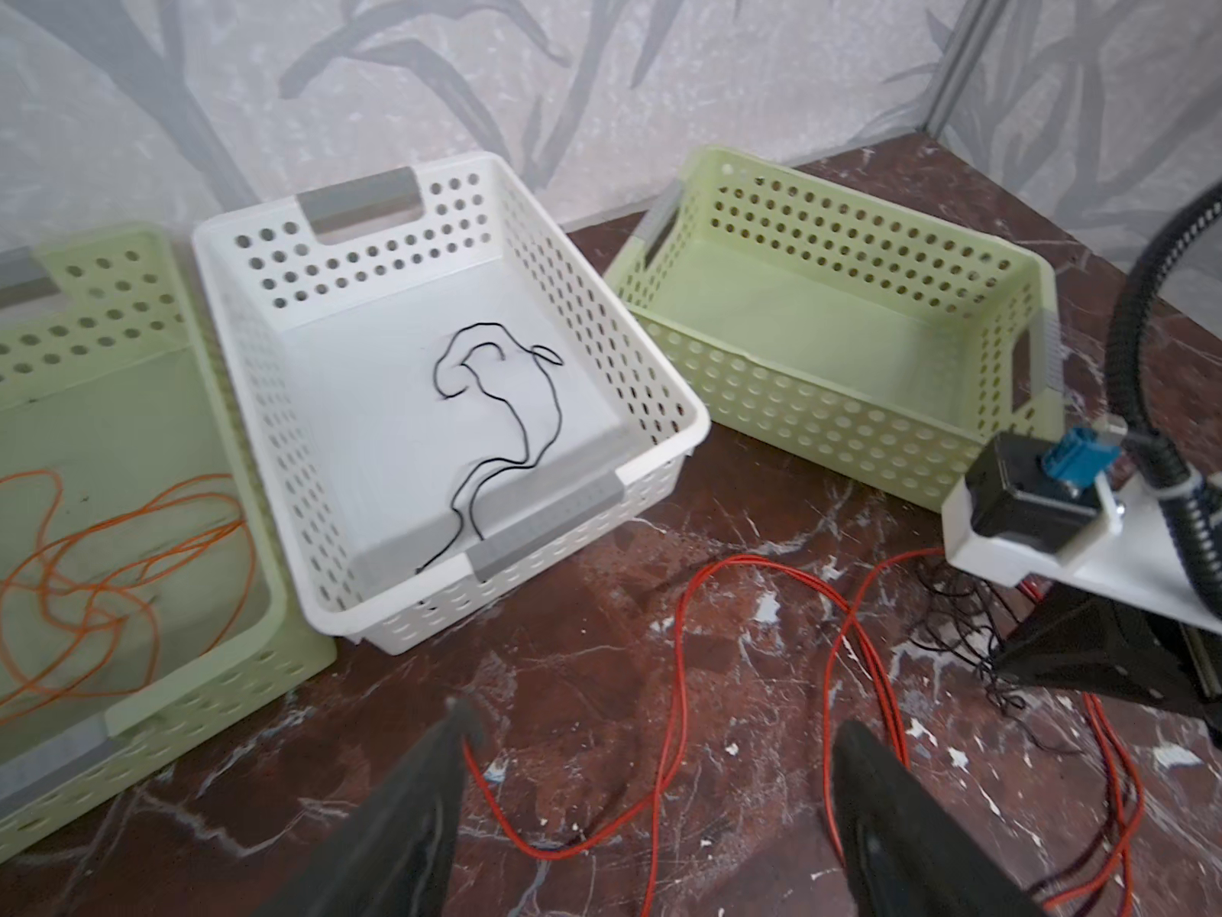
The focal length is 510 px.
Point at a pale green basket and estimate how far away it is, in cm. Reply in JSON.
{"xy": [858, 329], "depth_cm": 45.6}
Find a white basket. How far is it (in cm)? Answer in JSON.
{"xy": [338, 319], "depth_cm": 40.1}
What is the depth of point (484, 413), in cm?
37.0
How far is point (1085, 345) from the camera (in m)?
0.481
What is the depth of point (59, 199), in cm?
32.5
